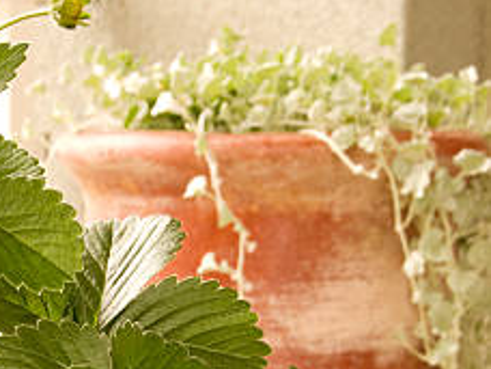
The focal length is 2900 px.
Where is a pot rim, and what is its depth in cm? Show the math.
Pixel: (233, 137)
Opposite edges: (57, 141), (483, 141)
Size in pixels = 483 - 57 = 426 px
True size ≈ 30.5 cm
Depth = focal length × true size / size in pixels = 2900 × 30.5 / 426 = 207.6 cm
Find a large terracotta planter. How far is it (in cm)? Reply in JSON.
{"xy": [302, 322], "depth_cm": 204.4}
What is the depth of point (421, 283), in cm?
205.5
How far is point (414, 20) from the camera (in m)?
2.20
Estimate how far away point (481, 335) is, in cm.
208.9
